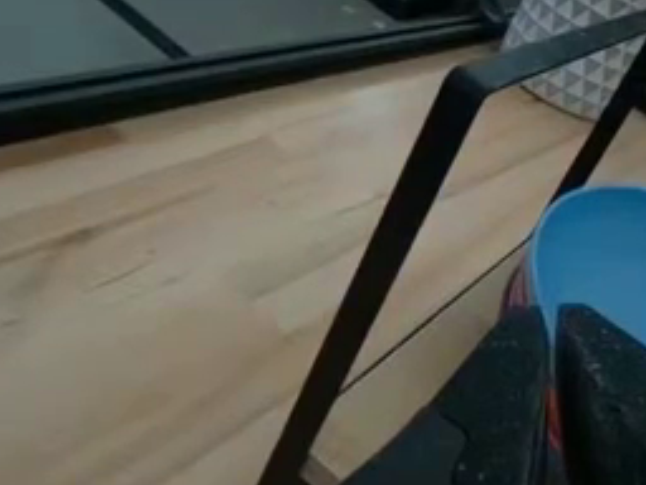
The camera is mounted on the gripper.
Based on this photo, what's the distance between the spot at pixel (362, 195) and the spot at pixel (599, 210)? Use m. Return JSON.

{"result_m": 0.165}

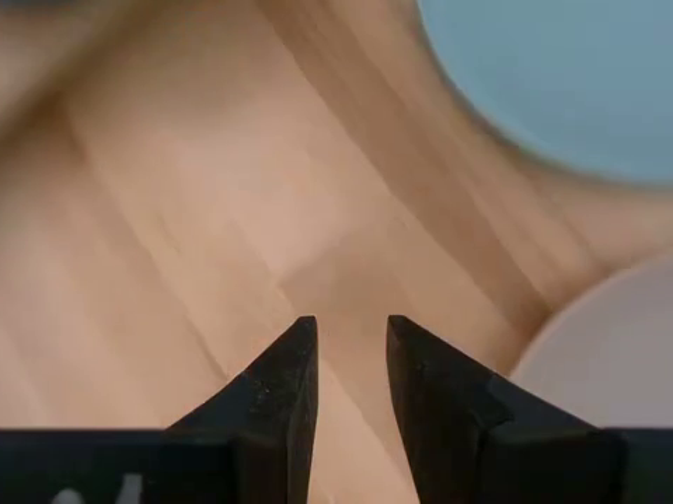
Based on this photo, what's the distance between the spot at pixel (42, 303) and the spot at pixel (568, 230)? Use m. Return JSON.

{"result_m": 0.264}

